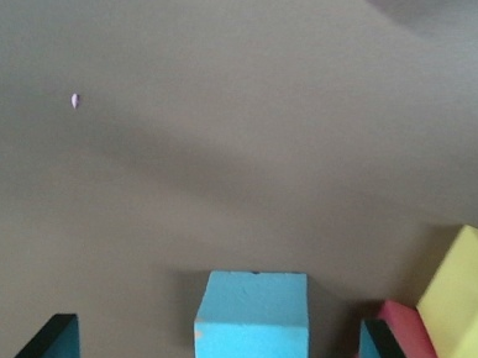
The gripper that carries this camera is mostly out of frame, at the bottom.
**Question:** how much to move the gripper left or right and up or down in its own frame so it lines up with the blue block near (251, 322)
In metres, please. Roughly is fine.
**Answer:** Move 0.01 m to the right and 0.03 m down.

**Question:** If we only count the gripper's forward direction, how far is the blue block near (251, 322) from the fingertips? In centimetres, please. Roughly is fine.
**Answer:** 9 cm.

